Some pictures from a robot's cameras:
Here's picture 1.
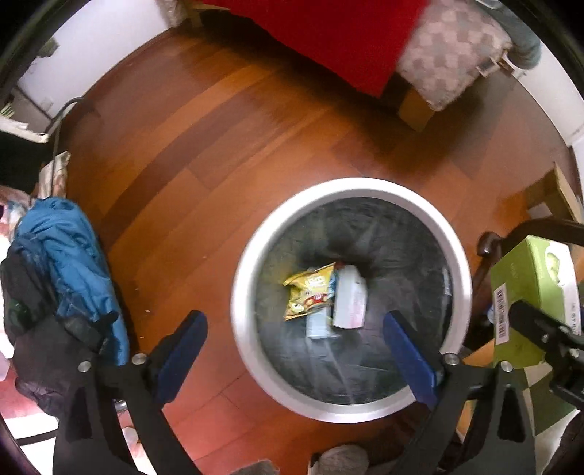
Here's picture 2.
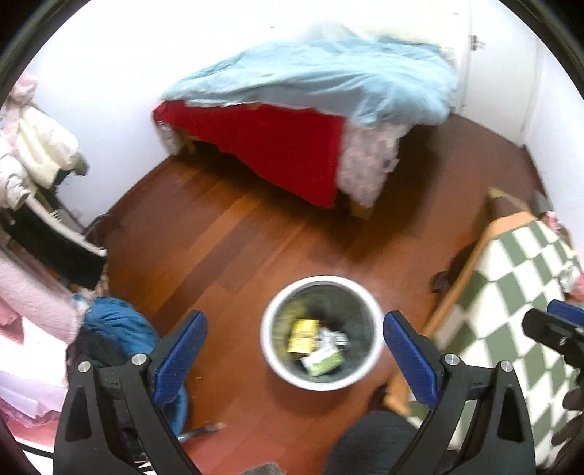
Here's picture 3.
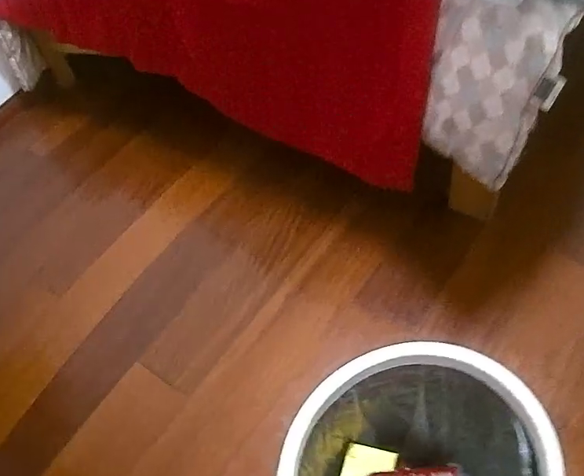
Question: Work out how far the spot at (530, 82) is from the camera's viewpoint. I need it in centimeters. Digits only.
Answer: 55.9

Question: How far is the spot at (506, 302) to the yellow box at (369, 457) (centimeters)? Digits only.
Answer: 41.4

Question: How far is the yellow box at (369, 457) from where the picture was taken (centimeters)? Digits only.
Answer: 48.4

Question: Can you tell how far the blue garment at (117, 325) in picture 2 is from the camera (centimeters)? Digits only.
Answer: 53.3

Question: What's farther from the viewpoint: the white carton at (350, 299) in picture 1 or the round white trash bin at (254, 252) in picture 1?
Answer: white carton

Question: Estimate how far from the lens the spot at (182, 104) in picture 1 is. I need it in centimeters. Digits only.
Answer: 58.2

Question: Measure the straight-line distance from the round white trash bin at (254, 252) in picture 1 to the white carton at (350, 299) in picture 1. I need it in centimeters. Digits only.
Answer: 24.7

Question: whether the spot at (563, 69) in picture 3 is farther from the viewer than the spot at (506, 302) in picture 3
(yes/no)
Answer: Yes.

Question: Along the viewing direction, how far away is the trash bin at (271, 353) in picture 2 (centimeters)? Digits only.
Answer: 41.4

